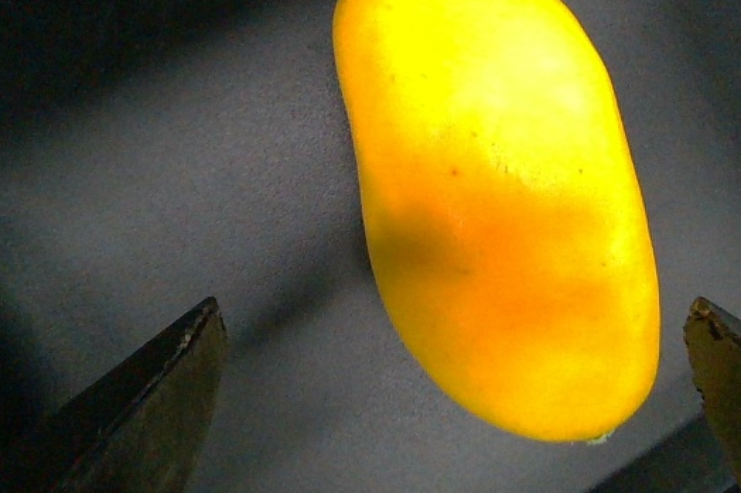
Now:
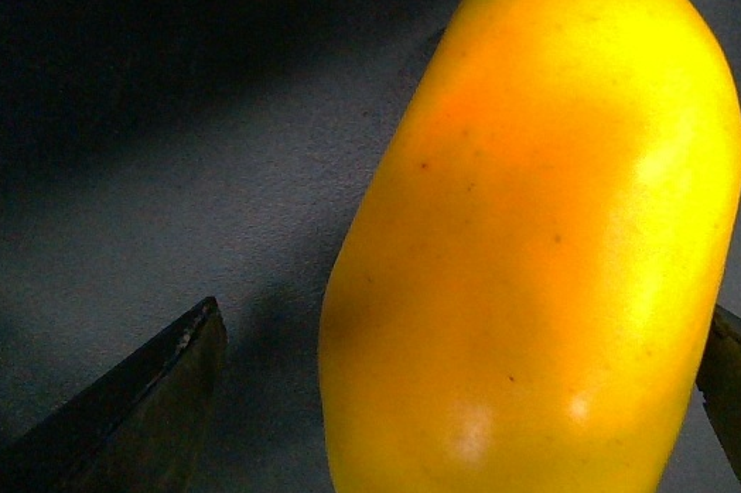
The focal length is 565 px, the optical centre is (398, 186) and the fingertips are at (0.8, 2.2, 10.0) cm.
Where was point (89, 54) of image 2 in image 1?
[77, 9]
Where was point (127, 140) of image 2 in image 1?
[113, 76]
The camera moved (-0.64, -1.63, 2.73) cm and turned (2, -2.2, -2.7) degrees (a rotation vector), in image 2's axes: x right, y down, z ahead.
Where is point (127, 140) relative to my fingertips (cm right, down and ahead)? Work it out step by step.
Same point in image 1: (113, 76)
Lens distortion: small
With the camera's turn undone = (113, 76) rotated by (-2, 2.2, 2.7) degrees = (146, 86)
Parallax in y = 86 - 140 = -54 px
Pixels from centre = 86 - 186 = -100 px
Depth = (focal length × move down - pixels from centre × move ahead) / parallax = (565 × (-1.63) - (-100) × 2.73) / (-54) = (-920.95 - (-273)) / (-54) = -647.95 / (-54) = 12.0 cm
Right of the camera = (x - centre x) × depth / focal length = (127 - 398) × 12.0 / 565 = -5.8 cm
Down from the camera = (y - centre y) × depth / focal length = (140 - 186) × 12.0 / 565 = -1.0 cm
From the fingertips = (right, down, depth) - fingertips = (-5.8, -1.0, 12.0) - (0.8, 2.2, 10.0) = (-6.6, -3.2, 2.0) cm
Between the fingers? no
